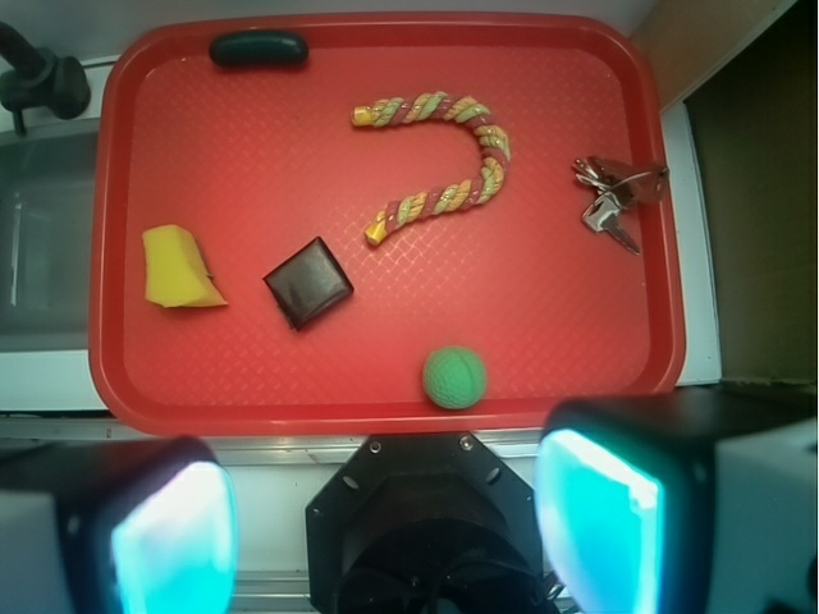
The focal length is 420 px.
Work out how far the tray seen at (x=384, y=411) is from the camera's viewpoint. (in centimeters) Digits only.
28.0

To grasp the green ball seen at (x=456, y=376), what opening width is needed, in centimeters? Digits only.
3.9

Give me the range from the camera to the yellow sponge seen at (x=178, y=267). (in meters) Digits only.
0.272

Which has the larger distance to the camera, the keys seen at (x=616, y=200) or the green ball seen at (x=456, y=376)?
keys

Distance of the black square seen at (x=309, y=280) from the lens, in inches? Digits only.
11.1

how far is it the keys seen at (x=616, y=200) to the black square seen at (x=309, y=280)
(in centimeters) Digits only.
22.5

